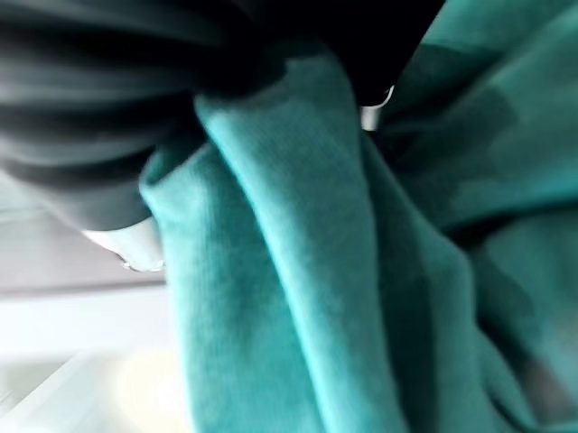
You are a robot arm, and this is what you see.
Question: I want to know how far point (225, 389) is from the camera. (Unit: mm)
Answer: About 63 mm.

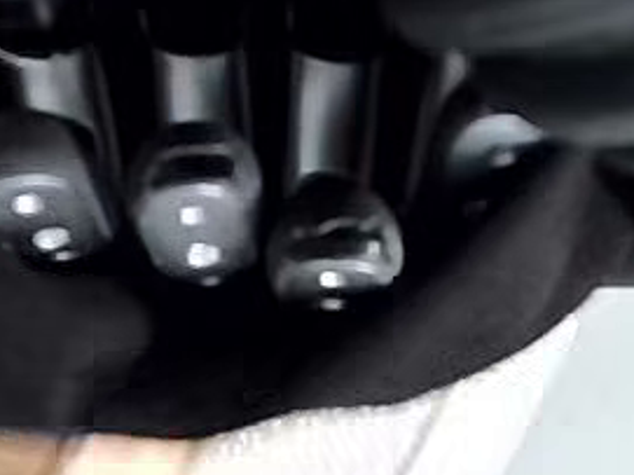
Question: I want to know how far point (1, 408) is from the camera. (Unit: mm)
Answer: About 82 mm.

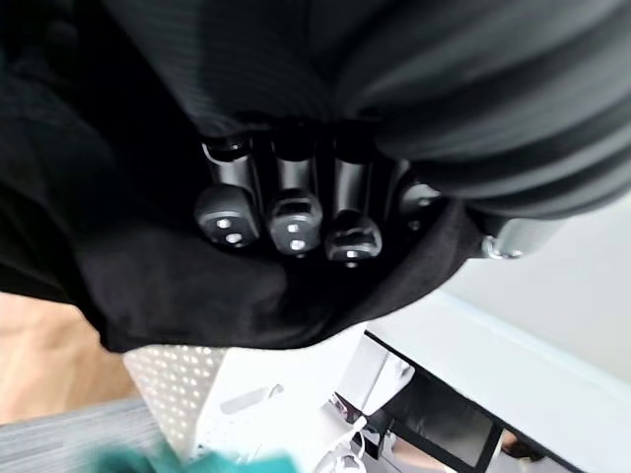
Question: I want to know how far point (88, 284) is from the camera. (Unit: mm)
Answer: About 82 mm.

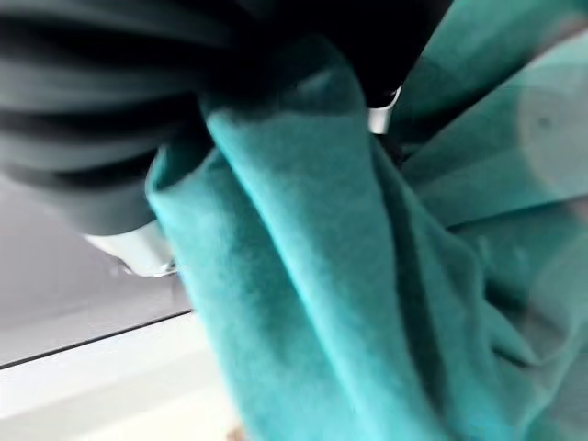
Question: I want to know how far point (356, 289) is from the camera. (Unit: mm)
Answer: About 59 mm.

